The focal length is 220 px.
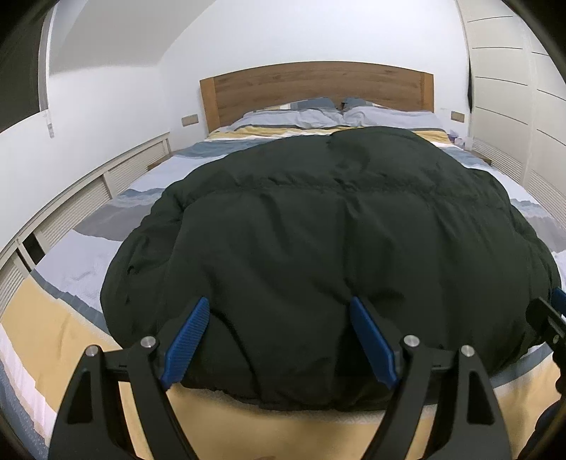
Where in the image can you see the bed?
[81,269]

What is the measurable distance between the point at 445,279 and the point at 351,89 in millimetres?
1672

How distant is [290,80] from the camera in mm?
1293

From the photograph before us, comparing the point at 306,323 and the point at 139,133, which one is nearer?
the point at 306,323

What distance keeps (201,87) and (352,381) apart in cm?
193.5

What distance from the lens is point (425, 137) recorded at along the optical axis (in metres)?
0.970

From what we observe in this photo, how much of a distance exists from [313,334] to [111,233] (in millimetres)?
548

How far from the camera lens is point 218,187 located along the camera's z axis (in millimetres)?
185

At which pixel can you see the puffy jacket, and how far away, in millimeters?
[329,241], 121 millimeters

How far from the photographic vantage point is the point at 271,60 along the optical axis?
122.1cm

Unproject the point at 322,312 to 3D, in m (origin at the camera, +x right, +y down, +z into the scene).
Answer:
(0.022, 0.039, 0.107)

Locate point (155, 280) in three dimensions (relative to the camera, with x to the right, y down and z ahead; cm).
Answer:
(-8.9, 3.0, 13.6)

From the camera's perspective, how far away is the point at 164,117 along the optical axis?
1575 millimetres

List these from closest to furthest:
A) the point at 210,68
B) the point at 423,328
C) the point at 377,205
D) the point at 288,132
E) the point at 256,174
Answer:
the point at 423,328, the point at 377,205, the point at 256,174, the point at 288,132, the point at 210,68

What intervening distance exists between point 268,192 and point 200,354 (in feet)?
0.394

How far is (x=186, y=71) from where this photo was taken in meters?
1.296

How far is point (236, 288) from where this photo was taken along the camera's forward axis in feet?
0.383

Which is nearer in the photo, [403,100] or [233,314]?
[233,314]

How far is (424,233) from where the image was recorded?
0.111 metres
